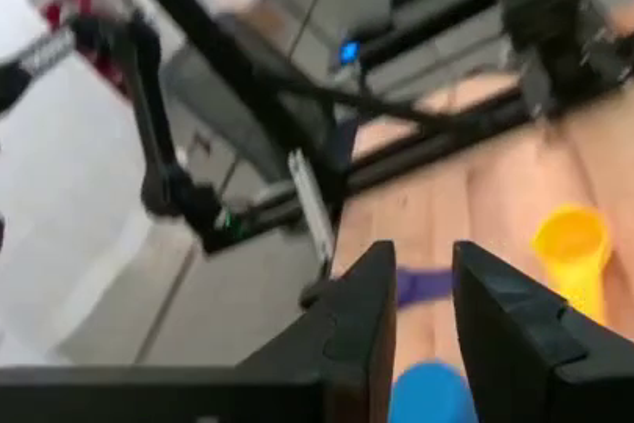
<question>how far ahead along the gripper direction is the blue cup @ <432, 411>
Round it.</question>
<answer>Around 0.19 meters forward.</answer>
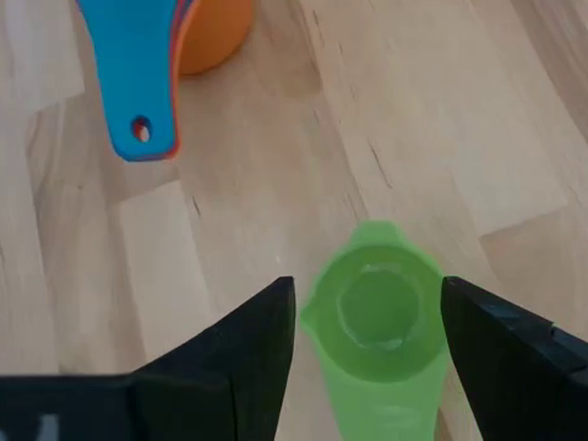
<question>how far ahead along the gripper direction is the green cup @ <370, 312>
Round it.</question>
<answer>Around 0.05 meters forward.</answer>
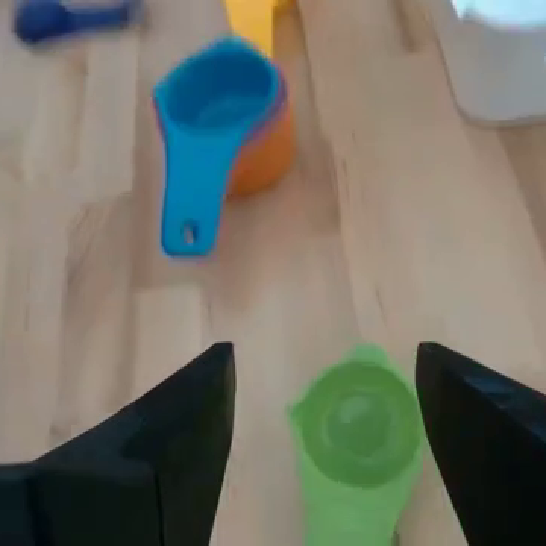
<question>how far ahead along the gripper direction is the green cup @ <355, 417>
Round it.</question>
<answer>Around 0.10 meters forward.</answer>
